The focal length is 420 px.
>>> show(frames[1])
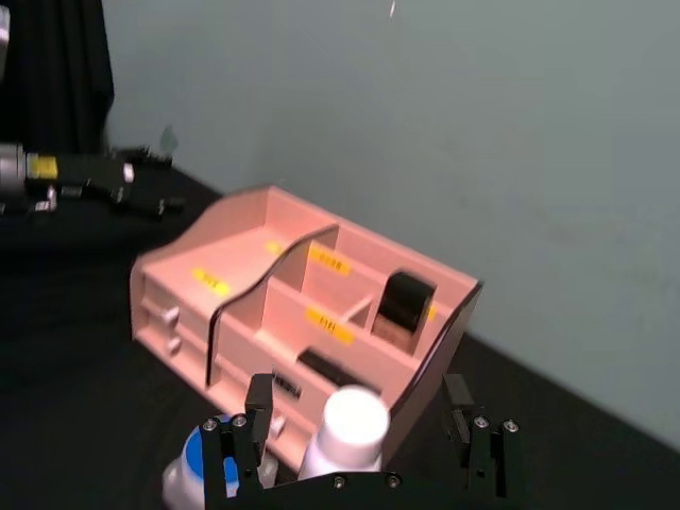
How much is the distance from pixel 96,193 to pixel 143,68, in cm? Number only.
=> 57.9
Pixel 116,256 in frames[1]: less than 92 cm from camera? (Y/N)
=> Y
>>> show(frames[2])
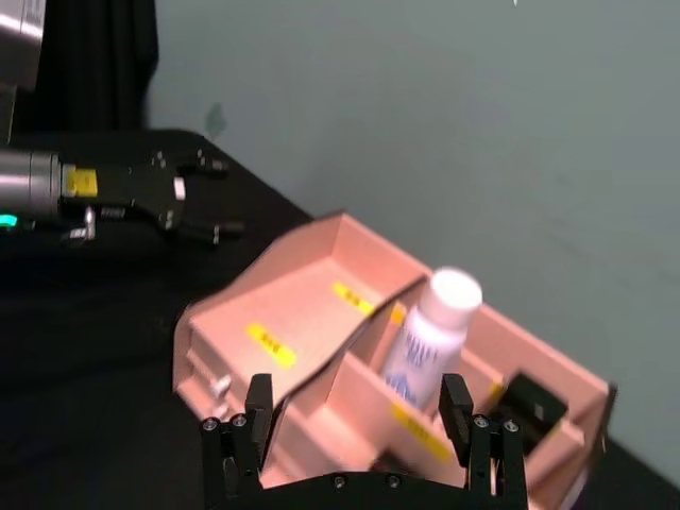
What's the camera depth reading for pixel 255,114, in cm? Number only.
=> 73.0
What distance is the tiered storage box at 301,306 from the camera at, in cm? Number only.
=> 37.6
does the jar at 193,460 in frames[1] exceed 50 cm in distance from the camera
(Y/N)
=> N
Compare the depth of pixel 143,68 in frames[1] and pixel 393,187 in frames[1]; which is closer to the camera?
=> pixel 393,187 in frames[1]
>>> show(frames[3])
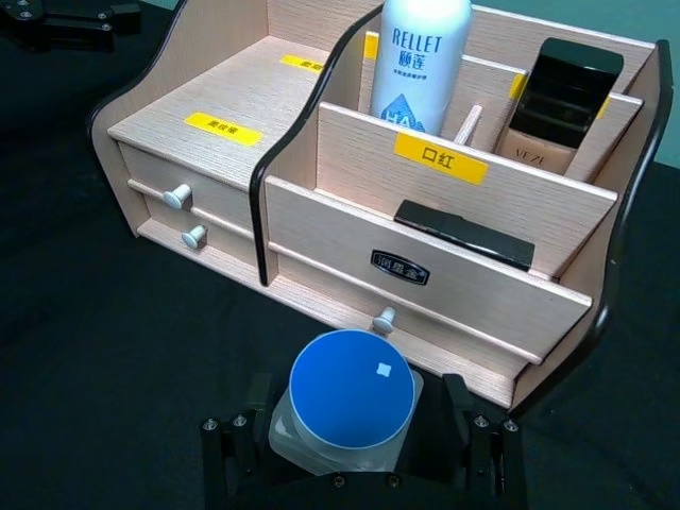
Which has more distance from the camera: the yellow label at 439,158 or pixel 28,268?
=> pixel 28,268
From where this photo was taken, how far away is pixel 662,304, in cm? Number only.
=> 28.6
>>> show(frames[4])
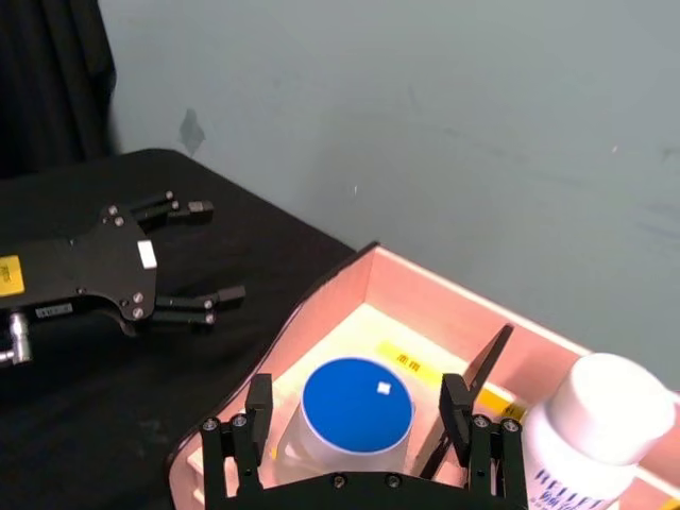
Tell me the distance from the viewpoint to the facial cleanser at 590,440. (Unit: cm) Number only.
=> 15.2
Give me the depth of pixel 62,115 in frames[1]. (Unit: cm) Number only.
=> 93.8
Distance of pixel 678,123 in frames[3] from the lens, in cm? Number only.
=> 39.3
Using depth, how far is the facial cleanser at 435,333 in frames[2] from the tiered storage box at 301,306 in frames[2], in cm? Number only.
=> 14.4
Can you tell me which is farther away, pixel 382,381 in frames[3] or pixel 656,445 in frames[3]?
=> pixel 656,445 in frames[3]
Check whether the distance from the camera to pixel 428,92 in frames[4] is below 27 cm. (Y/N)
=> N
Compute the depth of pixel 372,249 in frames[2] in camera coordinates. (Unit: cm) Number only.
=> 40.9
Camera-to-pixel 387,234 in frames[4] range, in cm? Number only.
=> 52.0
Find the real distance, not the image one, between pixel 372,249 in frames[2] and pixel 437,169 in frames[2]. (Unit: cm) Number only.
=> 18.2
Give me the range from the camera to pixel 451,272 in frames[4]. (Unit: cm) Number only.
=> 48.2
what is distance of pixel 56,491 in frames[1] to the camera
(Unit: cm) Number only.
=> 29.0
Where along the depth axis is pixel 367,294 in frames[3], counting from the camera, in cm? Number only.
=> 24.1
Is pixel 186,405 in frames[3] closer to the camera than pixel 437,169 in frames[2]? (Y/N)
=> Y
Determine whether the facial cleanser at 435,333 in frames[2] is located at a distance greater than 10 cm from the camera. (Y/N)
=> Y
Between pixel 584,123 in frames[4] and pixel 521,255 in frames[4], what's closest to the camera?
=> pixel 584,123 in frames[4]
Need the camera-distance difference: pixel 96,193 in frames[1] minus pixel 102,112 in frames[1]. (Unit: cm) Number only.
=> -57.6
